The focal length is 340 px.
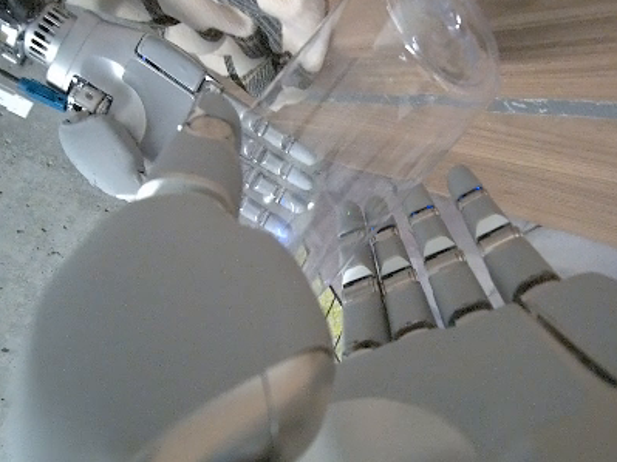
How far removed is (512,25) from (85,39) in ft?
0.96

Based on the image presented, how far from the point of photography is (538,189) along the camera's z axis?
0.35m

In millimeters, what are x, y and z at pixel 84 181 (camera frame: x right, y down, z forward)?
(-394, -80, 708)

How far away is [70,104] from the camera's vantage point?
0.961 feet

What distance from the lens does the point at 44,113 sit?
2.140ft

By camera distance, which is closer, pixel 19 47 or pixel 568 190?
pixel 19 47

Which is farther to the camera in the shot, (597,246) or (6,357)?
(6,357)

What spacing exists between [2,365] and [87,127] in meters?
0.65

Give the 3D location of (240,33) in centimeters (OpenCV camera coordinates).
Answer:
(-5.8, -16.5, 33.5)

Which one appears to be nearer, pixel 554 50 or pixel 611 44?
pixel 611 44

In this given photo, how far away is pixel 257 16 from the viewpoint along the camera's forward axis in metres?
0.32

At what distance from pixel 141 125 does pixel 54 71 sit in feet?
0.19

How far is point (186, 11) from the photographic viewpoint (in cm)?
32.1

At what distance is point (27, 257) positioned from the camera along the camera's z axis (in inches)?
27.34

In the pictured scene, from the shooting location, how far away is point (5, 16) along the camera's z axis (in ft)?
0.85

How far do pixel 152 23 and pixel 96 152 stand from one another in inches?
5.76

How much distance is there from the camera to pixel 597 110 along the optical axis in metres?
0.21
